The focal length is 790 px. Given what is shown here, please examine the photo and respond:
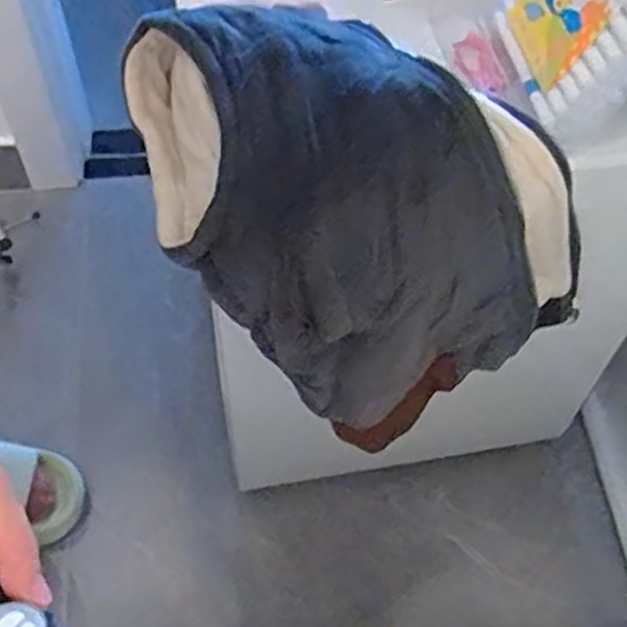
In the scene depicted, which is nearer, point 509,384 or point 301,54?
point 301,54

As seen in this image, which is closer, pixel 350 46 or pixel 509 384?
pixel 350 46

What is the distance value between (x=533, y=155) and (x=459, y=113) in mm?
78

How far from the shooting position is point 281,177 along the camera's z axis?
19.08 inches

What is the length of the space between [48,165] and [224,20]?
705mm

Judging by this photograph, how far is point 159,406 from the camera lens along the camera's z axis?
1020 mm

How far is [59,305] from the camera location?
3.612 feet

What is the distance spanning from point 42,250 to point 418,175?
797mm

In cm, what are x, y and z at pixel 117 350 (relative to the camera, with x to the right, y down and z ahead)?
(-26.3, 4.9, 106.8)

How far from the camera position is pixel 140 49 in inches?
21.60

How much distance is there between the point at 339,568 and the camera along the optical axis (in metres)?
0.917

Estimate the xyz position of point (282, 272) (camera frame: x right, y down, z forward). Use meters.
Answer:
(-0.019, -0.025, 0.482)

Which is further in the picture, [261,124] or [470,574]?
[470,574]

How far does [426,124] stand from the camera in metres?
0.490

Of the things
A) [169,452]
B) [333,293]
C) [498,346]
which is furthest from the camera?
[169,452]

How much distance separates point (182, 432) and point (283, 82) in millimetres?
587

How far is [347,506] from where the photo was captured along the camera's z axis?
93.2 cm

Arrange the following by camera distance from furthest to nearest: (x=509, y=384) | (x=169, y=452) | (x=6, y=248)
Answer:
1. (x=6, y=248)
2. (x=169, y=452)
3. (x=509, y=384)

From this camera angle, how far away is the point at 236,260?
0.491 m

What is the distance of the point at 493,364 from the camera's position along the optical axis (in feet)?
1.873

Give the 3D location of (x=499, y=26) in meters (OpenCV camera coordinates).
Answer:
(0.161, -0.248, 0.671)

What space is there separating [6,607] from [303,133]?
12.17 inches

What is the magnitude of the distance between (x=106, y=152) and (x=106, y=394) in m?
0.424
